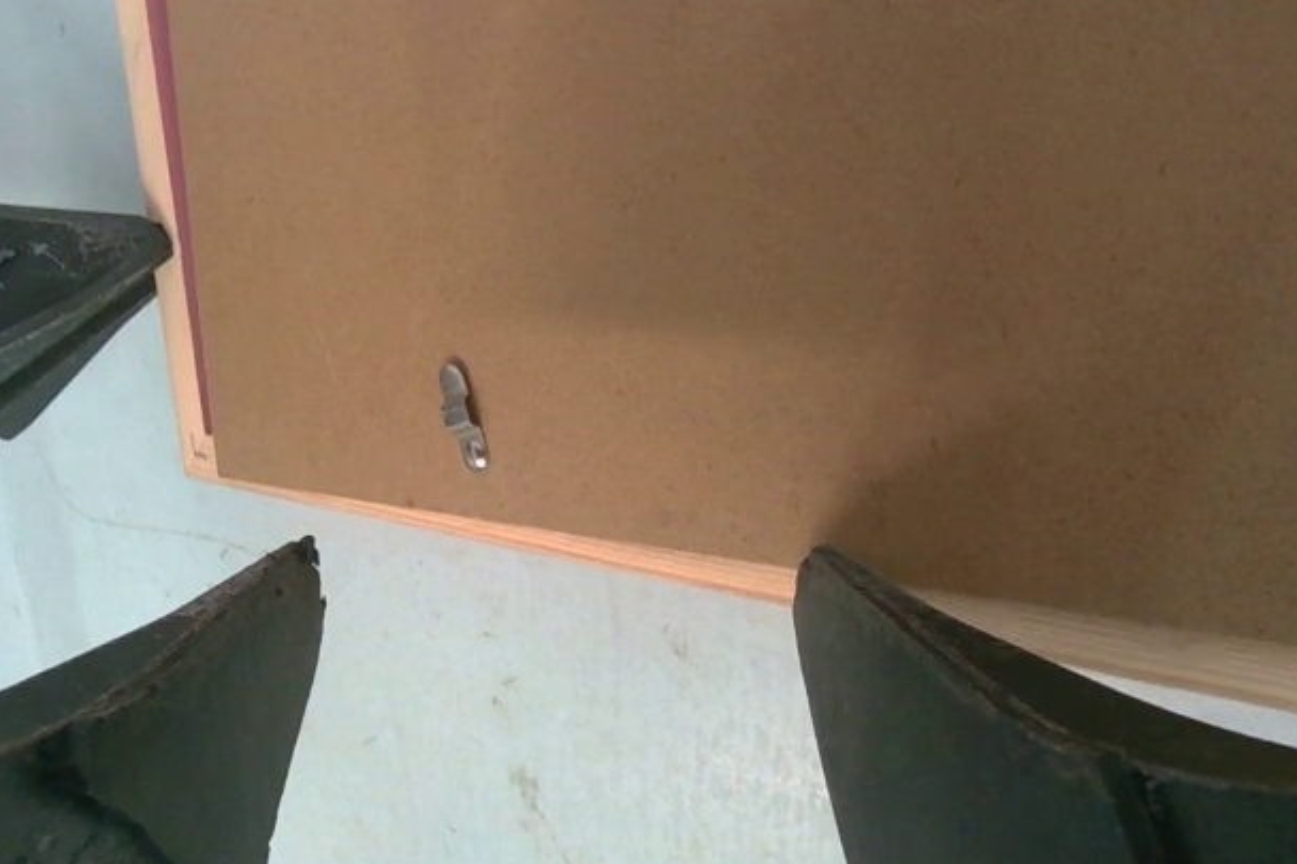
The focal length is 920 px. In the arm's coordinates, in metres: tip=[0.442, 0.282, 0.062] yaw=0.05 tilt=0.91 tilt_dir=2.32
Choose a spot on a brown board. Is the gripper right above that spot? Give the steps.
Brown board: pixel (926, 257)
Where the gripper would land: (658, 522)
Gap right in the image ≈ 0.044 m
Gap up in the image ≈ 0.049 m
Image right, in the arm's axes = (cos(yaw), sin(yaw)) = (cos(0.05), sin(0.05)) = (0.999, 0.050)
Image up, in the arm's axes = (-sin(yaw), cos(yaw)) = (-0.050, 0.999)
Move = gap right · image right + gap up · image up = 0.044 · (0.999, 0.050) + 0.049 · (-0.050, 0.999) = (0.042, 0.051) m
Target = tip + move = (0.442, 0.282) + (0.042, 0.051) = (0.484, 0.333) m
Length of the move = √(0.042² + 0.051²) = 0.066 m
Lined up (within 0.02 m)? 0.066 ≥ 0.02, so no
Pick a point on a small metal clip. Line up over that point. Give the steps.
Small metal clip: pixel (461, 423)
Where the gripper would land: (658, 522)
Gap right in the image ≈ -0.049 m
Gap up in the image ≈ 0.012 m
Image right, in the arm's axes = (cos(yaw), sin(yaw)) = (cos(0.05), sin(0.05)) = (0.999, 0.050)
Image up, in the arm's axes = (-sin(yaw), cos(yaw)) = (-0.050, 0.999)
Move = gap right · image right + gap up · image up = -0.049 · (0.999, 0.050) + 0.012 · (-0.050, 0.999) = (-0.050, 0.010) m
Target = tip + move = (0.442, 0.282) + (-0.050, 0.010) = (0.392, 0.292) m
Length of the move = √((-0.050)² + 0.010²) = 0.051 m
Lined up already (within 0.02 m)? 0.051 ≥ 0.02, so no
